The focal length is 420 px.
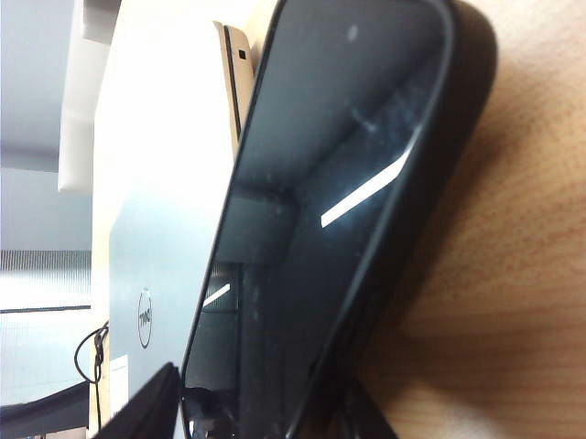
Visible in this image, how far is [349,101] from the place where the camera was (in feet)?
0.277

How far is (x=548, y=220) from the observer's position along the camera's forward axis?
0.074 metres

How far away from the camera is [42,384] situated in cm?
278.4

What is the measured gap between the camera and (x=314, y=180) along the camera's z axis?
9.4 centimetres

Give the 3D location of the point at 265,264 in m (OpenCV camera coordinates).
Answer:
(-0.009, 0.012, 0.110)

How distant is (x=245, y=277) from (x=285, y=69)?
5.8 centimetres

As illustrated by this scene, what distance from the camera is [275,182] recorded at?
0.109 m

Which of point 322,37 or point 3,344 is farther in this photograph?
point 3,344

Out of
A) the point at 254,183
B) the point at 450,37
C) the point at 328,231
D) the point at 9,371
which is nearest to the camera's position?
the point at 450,37

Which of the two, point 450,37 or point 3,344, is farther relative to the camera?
point 3,344

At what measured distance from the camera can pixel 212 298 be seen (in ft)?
0.455

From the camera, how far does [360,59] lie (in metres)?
0.083

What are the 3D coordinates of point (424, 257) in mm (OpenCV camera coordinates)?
(30, 9, 98)

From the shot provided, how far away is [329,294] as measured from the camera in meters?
0.086

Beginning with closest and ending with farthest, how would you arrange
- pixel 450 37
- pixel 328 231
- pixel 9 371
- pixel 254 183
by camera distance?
pixel 450 37
pixel 328 231
pixel 254 183
pixel 9 371

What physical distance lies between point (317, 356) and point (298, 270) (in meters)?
0.020

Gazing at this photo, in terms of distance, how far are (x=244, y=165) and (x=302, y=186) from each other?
0.107ft

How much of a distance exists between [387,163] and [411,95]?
1.2 centimetres

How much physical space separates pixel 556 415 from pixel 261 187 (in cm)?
8.1

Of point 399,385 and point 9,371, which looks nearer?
point 399,385

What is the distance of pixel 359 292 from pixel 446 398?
34 mm

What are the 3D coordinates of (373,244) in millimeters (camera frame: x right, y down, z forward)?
(14, 5, 77)

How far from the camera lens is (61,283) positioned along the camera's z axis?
3.235 meters
